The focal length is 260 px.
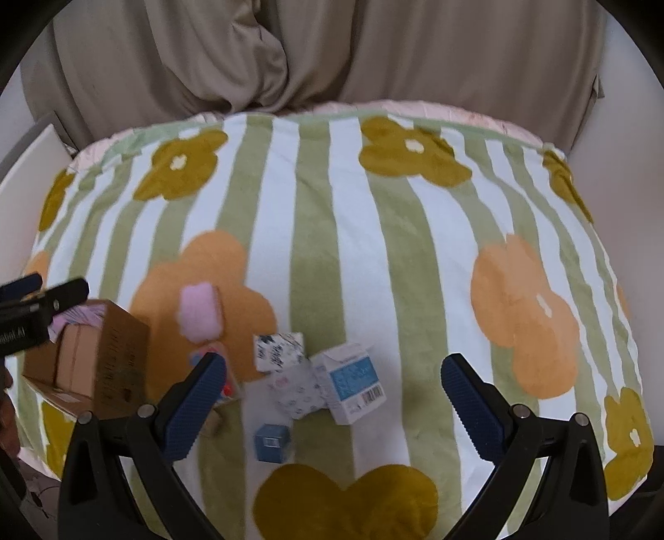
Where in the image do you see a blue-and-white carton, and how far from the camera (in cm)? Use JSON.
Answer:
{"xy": [353, 382], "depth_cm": 26.5}

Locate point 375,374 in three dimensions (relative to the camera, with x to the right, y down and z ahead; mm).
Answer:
(49, 112, 281)

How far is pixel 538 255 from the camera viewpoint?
1.219 feet

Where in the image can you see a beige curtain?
(291, 50)

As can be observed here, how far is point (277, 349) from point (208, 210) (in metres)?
0.303

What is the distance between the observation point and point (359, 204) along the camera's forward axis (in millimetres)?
404

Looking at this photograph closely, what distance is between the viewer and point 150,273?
36.7cm

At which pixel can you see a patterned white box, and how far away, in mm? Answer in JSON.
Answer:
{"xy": [278, 351], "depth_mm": 300}

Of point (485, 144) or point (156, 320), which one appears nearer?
point (156, 320)

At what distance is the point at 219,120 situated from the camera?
0.611m

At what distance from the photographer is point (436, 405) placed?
275mm

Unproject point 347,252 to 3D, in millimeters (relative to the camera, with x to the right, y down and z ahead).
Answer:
(21, -37, 364)

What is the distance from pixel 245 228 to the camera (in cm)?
39.2

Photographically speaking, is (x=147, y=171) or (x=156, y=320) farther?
(x=147, y=171)

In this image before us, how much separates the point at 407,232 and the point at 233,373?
12.81 inches

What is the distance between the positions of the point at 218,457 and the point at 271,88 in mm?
885

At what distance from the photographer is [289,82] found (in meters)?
0.595

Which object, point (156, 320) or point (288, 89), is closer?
point (156, 320)

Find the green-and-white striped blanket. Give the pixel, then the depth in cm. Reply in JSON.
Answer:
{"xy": [332, 233], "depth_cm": 37.5}

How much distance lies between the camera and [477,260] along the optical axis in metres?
0.360

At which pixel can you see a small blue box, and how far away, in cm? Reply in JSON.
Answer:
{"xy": [272, 443], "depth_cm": 24.2}

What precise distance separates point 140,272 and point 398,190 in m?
0.496
